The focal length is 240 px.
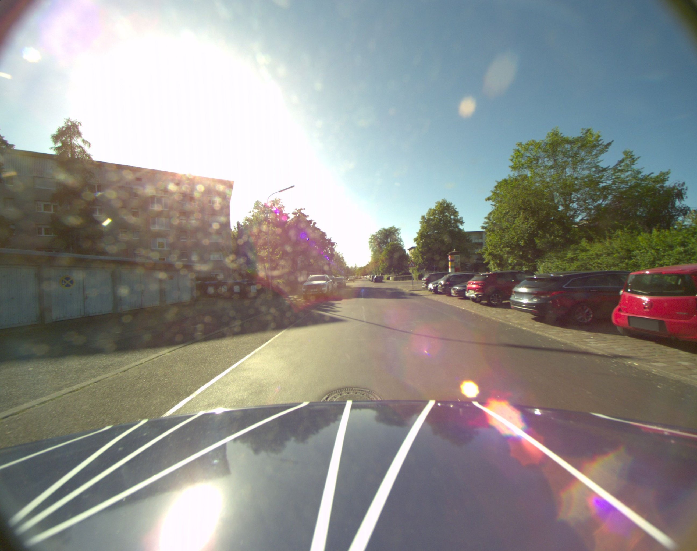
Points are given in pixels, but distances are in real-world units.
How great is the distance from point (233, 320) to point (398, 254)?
61.8 m

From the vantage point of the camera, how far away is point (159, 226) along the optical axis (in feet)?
115

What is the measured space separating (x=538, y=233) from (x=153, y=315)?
23.8 meters

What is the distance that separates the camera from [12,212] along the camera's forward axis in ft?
87.0

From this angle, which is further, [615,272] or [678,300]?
[615,272]

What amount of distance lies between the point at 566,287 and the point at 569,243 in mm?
12196

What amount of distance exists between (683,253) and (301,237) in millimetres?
29642

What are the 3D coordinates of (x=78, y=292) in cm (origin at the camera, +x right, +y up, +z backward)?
(-1211, -64, -1092)

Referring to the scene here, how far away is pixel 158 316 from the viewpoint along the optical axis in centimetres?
1205

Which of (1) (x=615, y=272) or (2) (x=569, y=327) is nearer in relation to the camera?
(2) (x=569, y=327)

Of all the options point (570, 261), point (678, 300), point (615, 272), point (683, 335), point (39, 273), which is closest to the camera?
point (683, 335)

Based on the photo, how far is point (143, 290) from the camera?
46.3 ft

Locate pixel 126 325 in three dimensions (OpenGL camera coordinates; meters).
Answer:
(-9.01, -1.92, -9.86)

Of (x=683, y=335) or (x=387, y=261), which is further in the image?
(x=387, y=261)

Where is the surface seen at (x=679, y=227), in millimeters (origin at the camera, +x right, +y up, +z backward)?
(11911, 1837, -8830)

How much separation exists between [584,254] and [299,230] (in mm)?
26489

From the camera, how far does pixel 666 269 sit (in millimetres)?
9130

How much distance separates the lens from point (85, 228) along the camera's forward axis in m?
25.3

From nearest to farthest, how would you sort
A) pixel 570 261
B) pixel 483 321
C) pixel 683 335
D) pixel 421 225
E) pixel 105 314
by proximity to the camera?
pixel 683 335
pixel 483 321
pixel 105 314
pixel 570 261
pixel 421 225

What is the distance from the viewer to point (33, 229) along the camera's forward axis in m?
27.3

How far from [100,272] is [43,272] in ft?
7.48

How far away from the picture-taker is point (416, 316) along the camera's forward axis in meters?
9.82

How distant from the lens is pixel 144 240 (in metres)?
31.9
